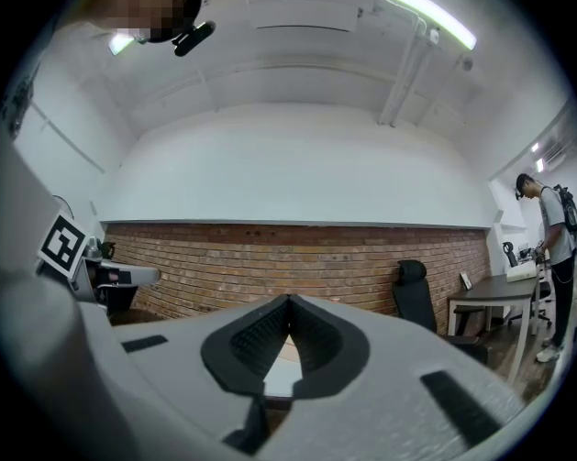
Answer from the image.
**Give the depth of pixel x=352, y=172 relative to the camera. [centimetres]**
101.1 cm.

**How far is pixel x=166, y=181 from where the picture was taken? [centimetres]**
105.8 cm.

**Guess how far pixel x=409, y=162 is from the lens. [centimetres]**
106.1 cm.

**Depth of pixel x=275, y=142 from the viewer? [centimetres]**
113.9 cm.

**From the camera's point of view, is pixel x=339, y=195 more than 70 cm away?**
Yes.

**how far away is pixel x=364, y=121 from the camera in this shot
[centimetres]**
126.9 cm.

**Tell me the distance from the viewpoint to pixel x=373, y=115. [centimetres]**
132.7 cm.

